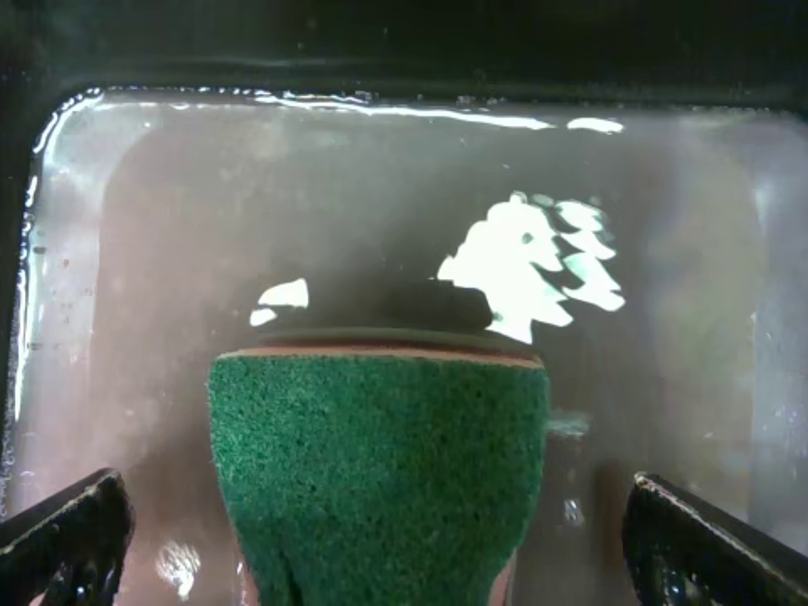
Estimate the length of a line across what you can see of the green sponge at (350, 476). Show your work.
Real size ≈ 5.1 cm
Edges: (219, 476), (539, 476)
Size in pixels = 539 - 219 = 320 px
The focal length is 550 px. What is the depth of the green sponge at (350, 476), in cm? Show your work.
Distance from the camera = focal length × real size / size in pixels = 550 × 5.1 / 320 = 8.8 cm
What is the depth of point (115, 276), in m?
0.116
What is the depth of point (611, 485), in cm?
10.8
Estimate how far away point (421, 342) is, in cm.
11.2
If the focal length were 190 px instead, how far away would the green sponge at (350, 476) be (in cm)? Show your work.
Distance from the camera = focal length × real size / size in pixels = 190 × 5.1 / 320 = 3.0 cm
